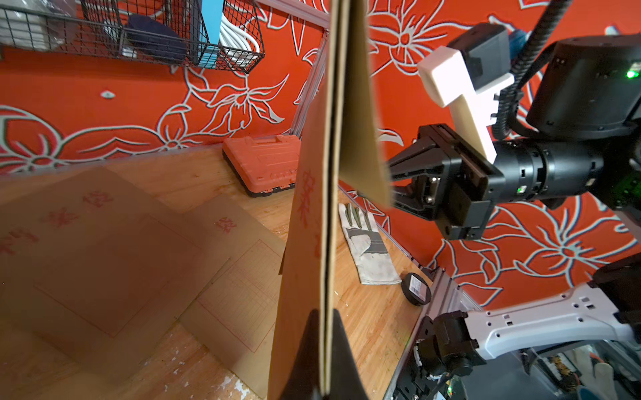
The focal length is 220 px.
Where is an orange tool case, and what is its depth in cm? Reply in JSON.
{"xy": [263, 160], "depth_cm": 64.1}
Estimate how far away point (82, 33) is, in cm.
28.6
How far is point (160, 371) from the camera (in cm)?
31.7
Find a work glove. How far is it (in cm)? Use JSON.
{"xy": [377, 271], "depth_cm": 60.9}
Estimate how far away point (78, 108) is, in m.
0.434
